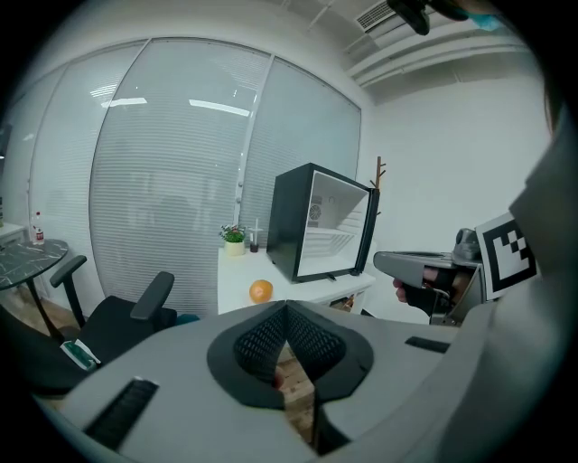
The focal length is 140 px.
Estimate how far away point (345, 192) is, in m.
0.71
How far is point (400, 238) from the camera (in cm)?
99.9
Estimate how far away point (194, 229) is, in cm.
76.4
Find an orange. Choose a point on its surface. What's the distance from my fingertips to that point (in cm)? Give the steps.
Where the fingertips would meet: at (299, 293), depth ≈ 11.0 cm
Orange: at (261, 290), depth ≈ 38.5 cm
Ahead = object depth − fingertip depth = 38.5 − 11.0 = 27.5 cm
Right of the fingertips ≈ -9.3 cm
Down from the fingertips ≈ 12.5 cm
Distance = √(ahead² + right² + down²) = √(27.5² + (-9.3)² + 12.5²) = 31.6 cm
